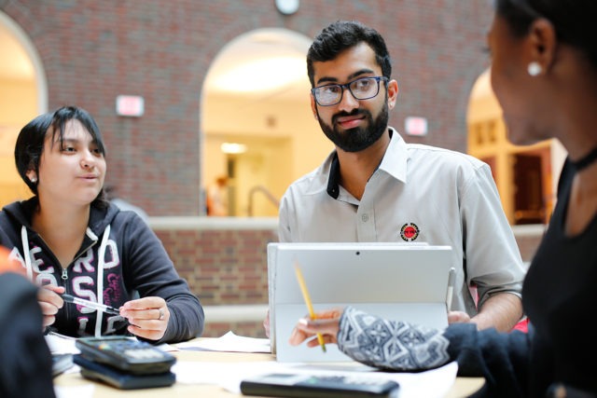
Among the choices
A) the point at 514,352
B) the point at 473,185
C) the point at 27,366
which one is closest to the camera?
the point at 27,366

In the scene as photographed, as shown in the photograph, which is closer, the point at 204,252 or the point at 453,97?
the point at 204,252

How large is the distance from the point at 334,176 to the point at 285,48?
6.86 meters

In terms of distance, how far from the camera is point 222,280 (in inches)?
259

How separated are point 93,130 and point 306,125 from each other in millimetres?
10824

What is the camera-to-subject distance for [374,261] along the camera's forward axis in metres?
1.44

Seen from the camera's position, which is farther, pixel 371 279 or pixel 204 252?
pixel 204 252

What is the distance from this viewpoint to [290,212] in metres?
2.26

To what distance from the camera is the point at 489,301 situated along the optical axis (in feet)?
6.25

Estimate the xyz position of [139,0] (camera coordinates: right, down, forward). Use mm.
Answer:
(-1792, -2239, 7070)

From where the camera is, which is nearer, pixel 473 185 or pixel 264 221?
pixel 473 185

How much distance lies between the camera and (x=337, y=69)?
203cm

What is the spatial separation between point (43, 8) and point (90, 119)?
17.2 feet

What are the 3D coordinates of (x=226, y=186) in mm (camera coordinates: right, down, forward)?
(-1489, -250, 12922)

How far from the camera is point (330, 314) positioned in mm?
1373

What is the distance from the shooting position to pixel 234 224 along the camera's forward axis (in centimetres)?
673

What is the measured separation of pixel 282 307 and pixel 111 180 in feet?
19.0

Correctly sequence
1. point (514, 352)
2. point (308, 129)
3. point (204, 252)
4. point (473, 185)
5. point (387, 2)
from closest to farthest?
point (514, 352), point (473, 185), point (204, 252), point (387, 2), point (308, 129)

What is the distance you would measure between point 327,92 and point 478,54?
725 cm

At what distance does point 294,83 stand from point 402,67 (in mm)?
3320

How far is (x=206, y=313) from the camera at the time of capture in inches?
246

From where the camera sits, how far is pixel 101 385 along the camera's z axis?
126 cm

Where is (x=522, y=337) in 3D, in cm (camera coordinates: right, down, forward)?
(47, 29, 132)
